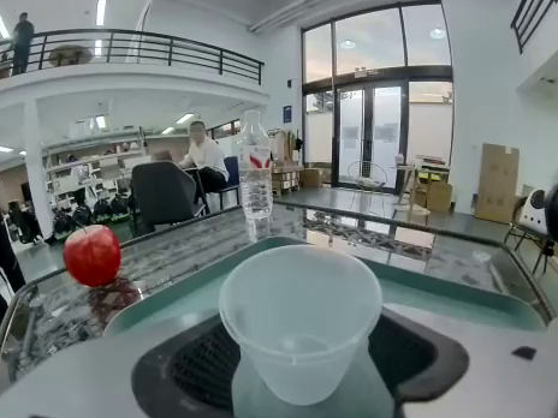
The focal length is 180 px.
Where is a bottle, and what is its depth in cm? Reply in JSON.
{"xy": [255, 163], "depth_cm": 34.8}
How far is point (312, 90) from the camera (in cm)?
389.6
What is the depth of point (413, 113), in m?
2.96
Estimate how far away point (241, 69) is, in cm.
372.8
